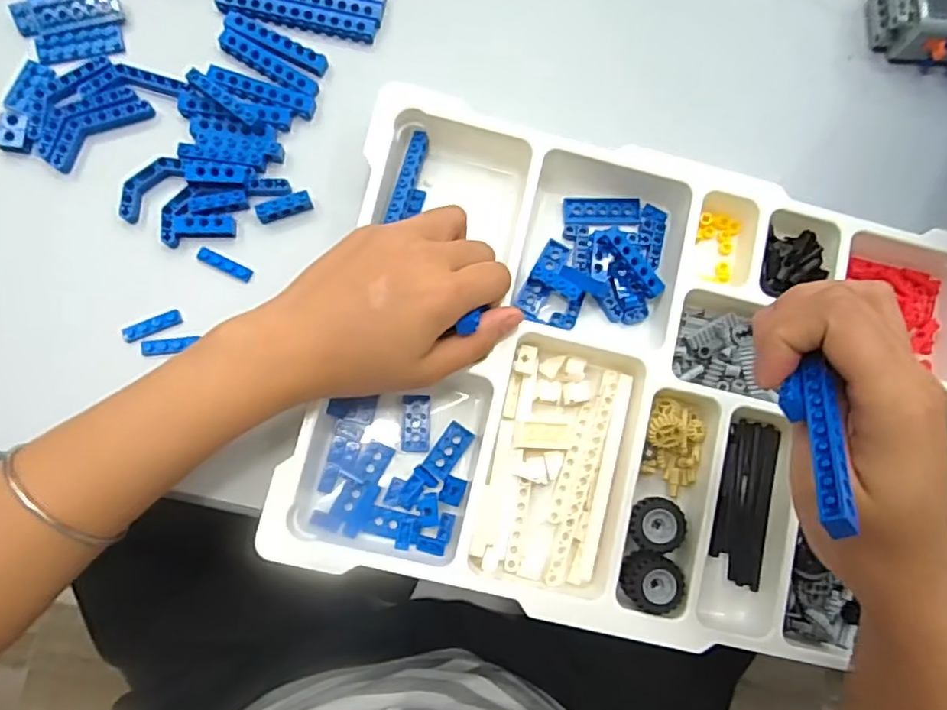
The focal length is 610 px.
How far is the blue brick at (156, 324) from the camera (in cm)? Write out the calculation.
Edges: (122, 338), (181, 314)
Actual span ~ 3.5 cm
Apparent span = sqrt((181 - 122)**2 + (338 - 314)**2) = 64 px
Depth = focal length * actual span / apparent span = 610 * 3.5 / 64 = 33.4 cm
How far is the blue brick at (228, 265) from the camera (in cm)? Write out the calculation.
Edges: (197, 251), (252, 278)
Actual span ~ 3.5 cm
Apparent span = sqrt((252 - 197)**2 + (278 - 251)**2) = 61 px
Depth = focal length * actual span / apparent span = 610 * 3.5 / 61 = 35.0 cm
